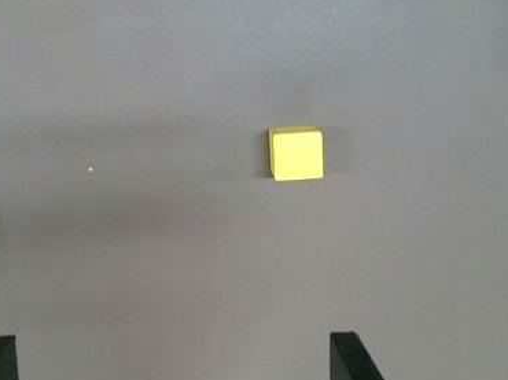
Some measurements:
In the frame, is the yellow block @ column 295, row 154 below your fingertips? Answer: no
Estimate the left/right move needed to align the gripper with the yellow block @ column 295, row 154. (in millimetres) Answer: right 103 millimetres
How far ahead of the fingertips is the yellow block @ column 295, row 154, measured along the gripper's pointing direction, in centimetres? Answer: about 38.3 centimetres
